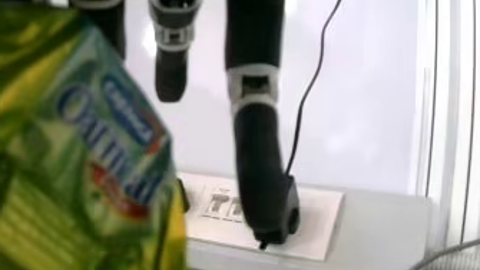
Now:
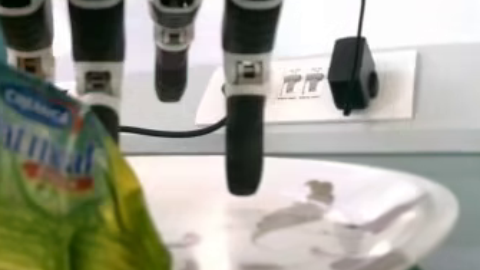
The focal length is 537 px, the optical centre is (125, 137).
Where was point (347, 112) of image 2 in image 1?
[264, 244]
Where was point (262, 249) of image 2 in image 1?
out of view
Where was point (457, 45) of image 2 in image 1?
[383, 194]
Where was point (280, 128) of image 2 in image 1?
[201, 246]
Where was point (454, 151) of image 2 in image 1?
out of view
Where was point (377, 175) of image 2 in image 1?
out of view
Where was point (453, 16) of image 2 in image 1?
[385, 165]
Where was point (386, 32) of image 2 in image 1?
[318, 168]
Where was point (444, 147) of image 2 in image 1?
out of view
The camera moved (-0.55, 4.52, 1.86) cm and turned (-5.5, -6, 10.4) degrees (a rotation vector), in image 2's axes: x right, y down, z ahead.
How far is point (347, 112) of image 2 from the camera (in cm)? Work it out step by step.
Same point in image 1: (264, 244)
Lens distortion: too large to triangulate
Estimated depth ~ 43.9 cm
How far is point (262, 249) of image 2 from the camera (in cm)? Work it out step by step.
Same point in image 1: out of view, so can't triangulate
Estimated depth ~ 14.0 cm
